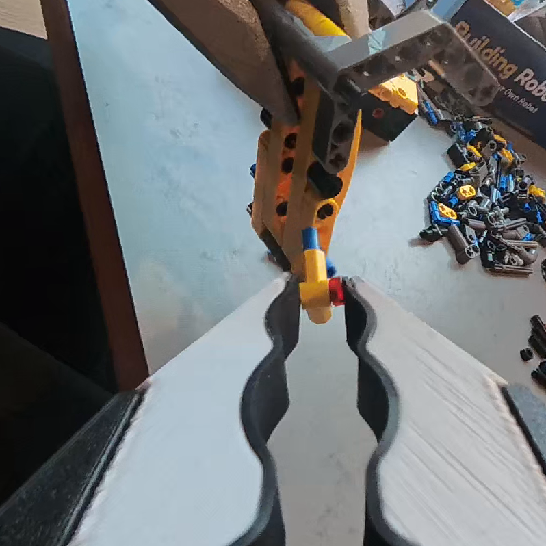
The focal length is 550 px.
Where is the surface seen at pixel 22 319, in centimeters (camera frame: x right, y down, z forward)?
(-17.2, 3.7, 40.5)

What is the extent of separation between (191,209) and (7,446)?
136mm

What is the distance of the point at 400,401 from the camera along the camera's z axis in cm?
9.0

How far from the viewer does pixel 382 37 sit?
123 millimetres

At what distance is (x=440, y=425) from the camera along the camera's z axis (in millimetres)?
83

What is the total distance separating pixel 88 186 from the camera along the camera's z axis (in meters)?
0.236

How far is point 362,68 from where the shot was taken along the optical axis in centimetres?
12.2

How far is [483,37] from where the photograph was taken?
0.387 meters

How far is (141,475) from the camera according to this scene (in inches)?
3.08

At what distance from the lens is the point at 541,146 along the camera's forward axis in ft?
1.537

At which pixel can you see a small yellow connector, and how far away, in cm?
(315, 285), 14.4 cm

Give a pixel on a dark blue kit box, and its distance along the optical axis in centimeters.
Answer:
(525, 86), 41.8 centimeters

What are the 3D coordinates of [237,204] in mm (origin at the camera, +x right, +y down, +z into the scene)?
(-14, -28, 255)

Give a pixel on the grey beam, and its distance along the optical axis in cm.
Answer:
(397, 50), 12.2 cm
